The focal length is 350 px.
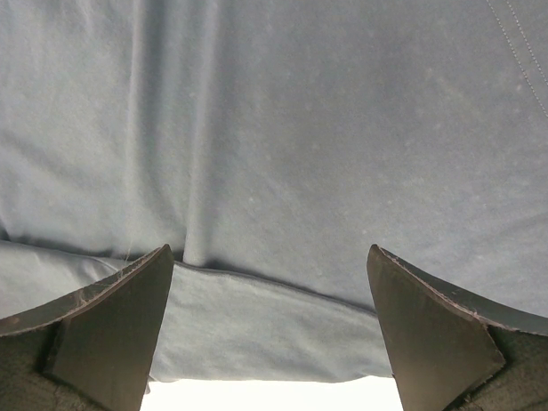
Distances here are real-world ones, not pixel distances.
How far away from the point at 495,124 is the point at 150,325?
194 mm

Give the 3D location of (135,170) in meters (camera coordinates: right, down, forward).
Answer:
(-0.095, -0.024, 0.237)

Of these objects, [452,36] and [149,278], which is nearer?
[149,278]

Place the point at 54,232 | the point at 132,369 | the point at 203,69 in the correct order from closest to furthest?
the point at 132,369 < the point at 203,69 < the point at 54,232

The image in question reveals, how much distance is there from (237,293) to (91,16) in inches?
7.98

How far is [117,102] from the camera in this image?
0.732 ft

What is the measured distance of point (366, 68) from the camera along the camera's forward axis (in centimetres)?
18.8

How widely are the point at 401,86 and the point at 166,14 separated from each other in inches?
5.45

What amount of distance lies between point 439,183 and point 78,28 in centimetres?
23.6

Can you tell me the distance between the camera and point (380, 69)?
18.7 centimetres

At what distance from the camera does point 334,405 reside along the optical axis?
27.5 cm

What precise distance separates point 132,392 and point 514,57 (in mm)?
222

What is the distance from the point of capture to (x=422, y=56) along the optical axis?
181 millimetres

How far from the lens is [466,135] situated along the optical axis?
190mm

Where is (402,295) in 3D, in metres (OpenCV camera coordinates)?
(0.041, 0.029, 0.111)

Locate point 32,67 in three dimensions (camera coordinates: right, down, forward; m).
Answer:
(-0.159, -0.091, 0.226)

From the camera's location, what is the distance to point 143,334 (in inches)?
4.58

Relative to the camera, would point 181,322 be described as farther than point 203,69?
Yes

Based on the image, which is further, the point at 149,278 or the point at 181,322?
the point at 181,322

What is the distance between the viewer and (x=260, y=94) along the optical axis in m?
0.20

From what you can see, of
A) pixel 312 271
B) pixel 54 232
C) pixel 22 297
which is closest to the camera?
pixel 312 271

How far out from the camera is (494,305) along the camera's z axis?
0.09 m

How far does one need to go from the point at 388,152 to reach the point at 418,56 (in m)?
0.05
